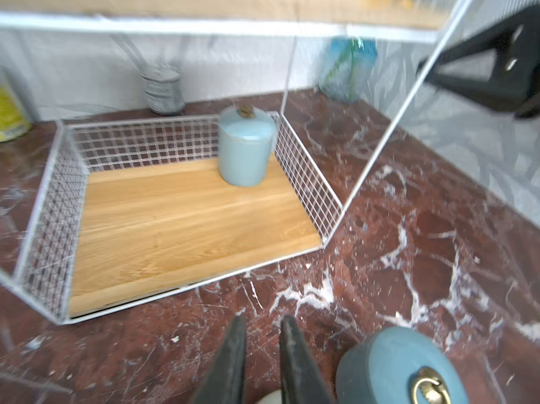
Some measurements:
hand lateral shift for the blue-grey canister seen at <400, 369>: Right by 100 millimetres.
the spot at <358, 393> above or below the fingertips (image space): Below.
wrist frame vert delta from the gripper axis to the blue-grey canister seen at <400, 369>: Down by 96 millimetres.
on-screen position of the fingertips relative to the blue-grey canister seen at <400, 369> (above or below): Above.
